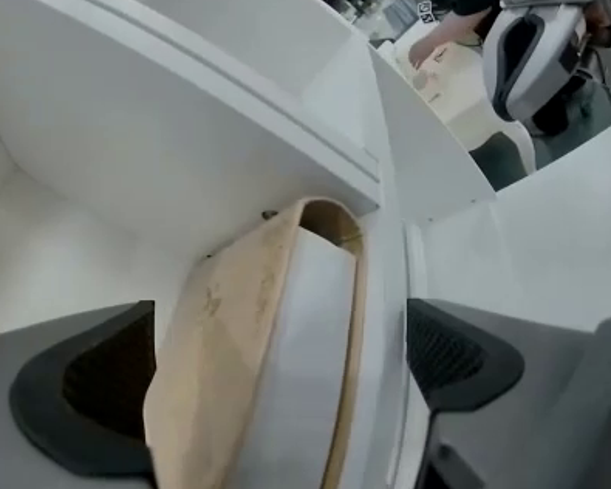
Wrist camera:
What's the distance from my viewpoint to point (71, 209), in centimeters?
18.5 centimetres.

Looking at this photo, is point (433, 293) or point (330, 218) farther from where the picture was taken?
Point (433, 293).

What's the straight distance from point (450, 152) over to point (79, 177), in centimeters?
57.2 centimetres.

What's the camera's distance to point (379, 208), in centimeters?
12.6 centimetres.

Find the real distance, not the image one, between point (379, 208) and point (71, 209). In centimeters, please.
30.5 centimetres.

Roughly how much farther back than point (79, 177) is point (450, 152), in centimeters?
27.4 centimetres.

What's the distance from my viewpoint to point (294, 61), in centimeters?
27.9 centimetres.

